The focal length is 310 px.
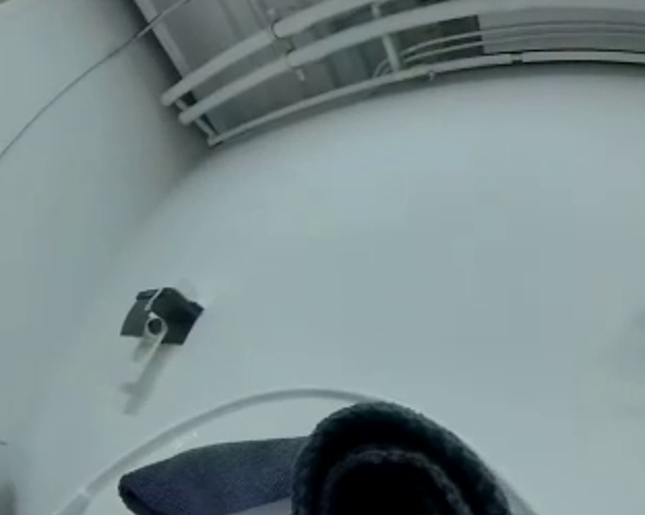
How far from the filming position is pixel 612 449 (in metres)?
0.22

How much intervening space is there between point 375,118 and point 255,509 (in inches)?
57.14

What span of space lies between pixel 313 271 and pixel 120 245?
1.50 metres

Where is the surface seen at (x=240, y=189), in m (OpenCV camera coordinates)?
(-0.339, -0.288, 1.341)

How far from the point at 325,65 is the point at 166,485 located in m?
2.24

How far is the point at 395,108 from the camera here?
135.6 cm

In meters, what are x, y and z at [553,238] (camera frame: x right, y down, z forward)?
(0.413, -0.054, 0.487)

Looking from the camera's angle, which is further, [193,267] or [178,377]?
[193,267]

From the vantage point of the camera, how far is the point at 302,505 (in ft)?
0.22

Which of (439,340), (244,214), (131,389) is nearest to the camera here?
(439,340)

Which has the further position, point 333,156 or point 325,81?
point 325,81

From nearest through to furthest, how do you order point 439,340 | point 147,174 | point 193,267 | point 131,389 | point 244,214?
point 439,340 < point 131,389 < point 193,267 < point 244,214 < point 147,174

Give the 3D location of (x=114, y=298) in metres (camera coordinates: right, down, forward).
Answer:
(-0.847, 0.129, 1.189)

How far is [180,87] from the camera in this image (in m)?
1.91

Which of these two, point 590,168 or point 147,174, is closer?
point 590,168

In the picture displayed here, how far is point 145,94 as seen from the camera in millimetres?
1944

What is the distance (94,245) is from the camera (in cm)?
156.4

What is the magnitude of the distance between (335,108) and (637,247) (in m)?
1.63

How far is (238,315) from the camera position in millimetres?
705

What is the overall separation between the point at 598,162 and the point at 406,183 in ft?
1.61

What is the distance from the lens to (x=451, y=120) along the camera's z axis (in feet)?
3.42

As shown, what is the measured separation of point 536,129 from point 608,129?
0.717ft

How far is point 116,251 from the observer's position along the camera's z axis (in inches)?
65.56
